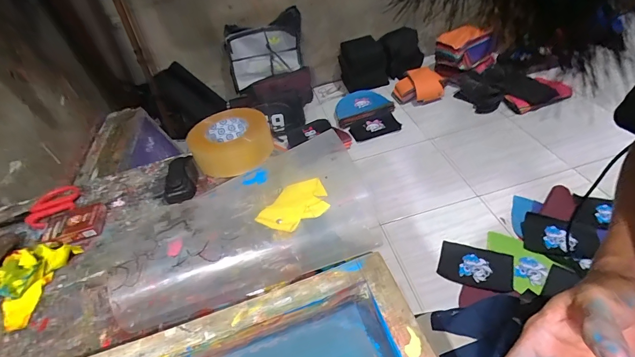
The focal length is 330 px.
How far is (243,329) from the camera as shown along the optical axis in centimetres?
35.9

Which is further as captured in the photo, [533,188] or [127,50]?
[127,50]

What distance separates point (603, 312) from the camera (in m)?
0.228

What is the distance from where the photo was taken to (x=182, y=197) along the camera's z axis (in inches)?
22.31

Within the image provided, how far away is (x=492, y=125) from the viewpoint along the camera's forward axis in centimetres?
145.5

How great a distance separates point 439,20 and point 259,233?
1814 millimetres

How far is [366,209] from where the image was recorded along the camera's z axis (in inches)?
48.98

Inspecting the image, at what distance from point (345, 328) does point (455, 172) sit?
3.561ft

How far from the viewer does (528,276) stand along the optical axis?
3.258 ft

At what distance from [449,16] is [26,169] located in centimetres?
202.4

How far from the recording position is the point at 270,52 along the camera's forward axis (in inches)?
61.93

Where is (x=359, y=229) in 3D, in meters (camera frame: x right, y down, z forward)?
(0.149, 0.181, 1.180)

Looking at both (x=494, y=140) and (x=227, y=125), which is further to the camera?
(x=494, y=140)

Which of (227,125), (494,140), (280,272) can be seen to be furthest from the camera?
(494,140)

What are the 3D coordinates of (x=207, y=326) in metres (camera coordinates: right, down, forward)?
(-0.121, 0.163, 0.365)

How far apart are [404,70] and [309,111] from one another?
544 millimetres

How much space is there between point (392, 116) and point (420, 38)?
57.7cm

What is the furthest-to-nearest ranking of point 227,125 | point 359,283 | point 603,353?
1. point 227,125
2. point 359,283
3. point 603,353

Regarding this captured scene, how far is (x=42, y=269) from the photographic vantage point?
1.624ft

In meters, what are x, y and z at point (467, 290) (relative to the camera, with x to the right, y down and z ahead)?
(0.454, 0.337, 1.004)

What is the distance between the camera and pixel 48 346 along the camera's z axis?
0.417 meters

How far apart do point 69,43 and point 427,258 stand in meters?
1.728
